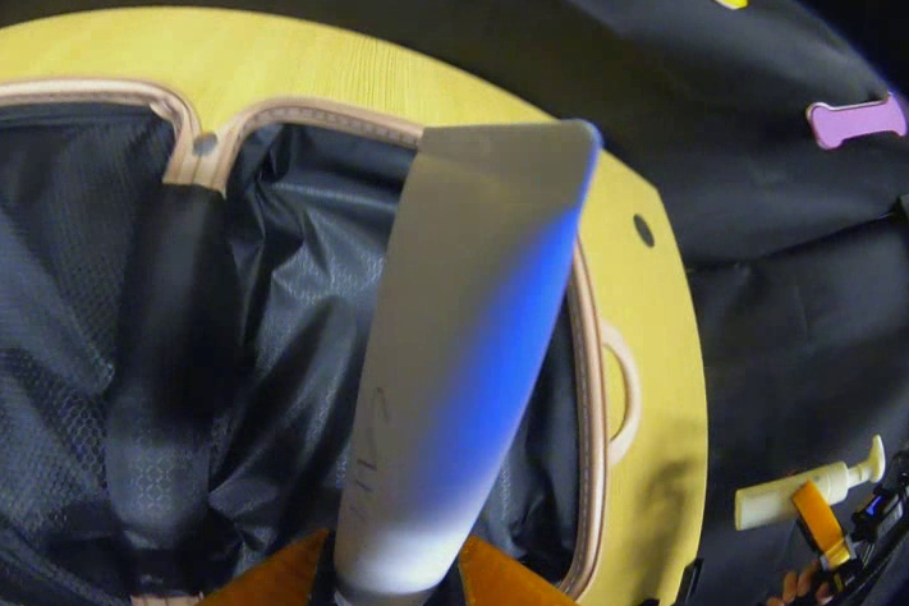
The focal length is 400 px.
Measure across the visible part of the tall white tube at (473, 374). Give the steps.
Real size ≈ 3.1 cm
Opposite edges: (369, 348), (534, 389)
Size in the image = √((534 − 369)² + (389 − 348)²) = 170 px
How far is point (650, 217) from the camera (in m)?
0.479
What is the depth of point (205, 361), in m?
0.145
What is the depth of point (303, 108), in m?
0.168
